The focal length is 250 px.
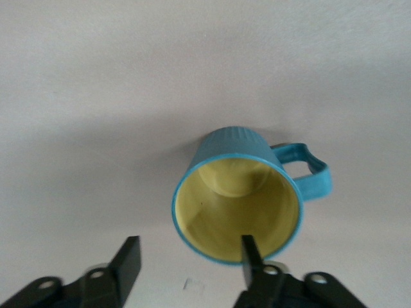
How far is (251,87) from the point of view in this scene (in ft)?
0.739

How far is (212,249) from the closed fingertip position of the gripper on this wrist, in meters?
0.022

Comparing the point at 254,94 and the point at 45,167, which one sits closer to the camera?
the point at 254,94

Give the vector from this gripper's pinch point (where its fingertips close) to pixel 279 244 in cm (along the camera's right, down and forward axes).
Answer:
(6.2, 0.3, 0.9)

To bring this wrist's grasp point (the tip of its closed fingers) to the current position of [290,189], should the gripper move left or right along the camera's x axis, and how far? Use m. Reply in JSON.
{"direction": "right", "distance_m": 0.069}

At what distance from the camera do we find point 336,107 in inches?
8.83

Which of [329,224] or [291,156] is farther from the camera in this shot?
[329,224]

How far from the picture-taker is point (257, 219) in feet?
0.689

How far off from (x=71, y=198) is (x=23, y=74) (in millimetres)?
136

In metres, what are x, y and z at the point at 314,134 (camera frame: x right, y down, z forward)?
(0.102, -0.019, 0.234)

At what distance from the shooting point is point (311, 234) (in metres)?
0.268

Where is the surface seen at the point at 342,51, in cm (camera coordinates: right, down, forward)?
(11.5, -8.8, 21.0)

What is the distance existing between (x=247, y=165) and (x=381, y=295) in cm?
22.6

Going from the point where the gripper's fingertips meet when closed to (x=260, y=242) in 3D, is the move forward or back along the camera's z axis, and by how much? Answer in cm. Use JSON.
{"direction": "forward", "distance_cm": 2.3}

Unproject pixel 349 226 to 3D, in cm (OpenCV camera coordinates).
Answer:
(15.1, 7.5, 26.0)

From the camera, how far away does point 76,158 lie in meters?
0.264

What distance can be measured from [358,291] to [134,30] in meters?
0.365

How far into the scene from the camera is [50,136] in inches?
10.15

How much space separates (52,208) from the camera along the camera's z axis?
287 millimetres

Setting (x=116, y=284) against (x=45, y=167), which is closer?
(x=116, y=284)

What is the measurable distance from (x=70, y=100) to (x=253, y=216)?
0.677ft

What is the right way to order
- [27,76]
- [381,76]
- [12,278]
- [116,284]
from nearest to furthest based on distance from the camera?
[116,284] < [381,76] < [27,76] < [12,278]

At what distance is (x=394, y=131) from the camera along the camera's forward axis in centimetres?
22.7

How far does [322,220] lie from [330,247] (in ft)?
0.112

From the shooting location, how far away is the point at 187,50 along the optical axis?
221 millimetres

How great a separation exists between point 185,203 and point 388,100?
200 mm

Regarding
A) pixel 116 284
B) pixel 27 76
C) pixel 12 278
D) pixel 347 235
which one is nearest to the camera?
pixel 116 284
